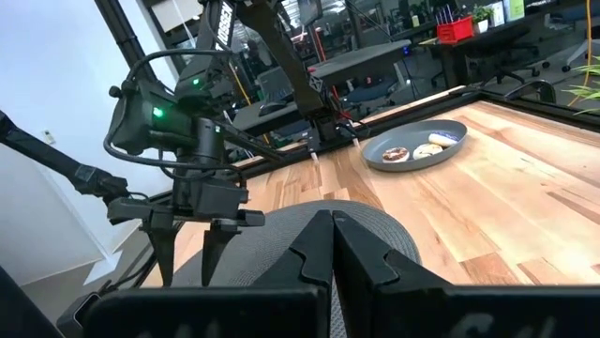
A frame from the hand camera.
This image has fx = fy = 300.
Kindly provide the distance between the spot at pixel (185, 192) and the spot at pixel (331, 152). (Unit: centimetres) Digits only.
=> 44.2
Would the spot at pixel (185, 192) be farther from the viewpoint than the spot at pixel (191, 284)? (yes/no)
=> No
Is the distance from the camera to the spot at pixel (110, 47) greater than the distance to the spot at pixel (331, 152)? (yes/no)
=> Yes
Depth estimate for the spot at pixel (79, 100), please. (Unit: centimetres) Digits only.
=> 265.0
does the spot at pixel (17, 158) sit closer to the lens than the spot at pixel (571, 114) does
(yes/no)
=> No
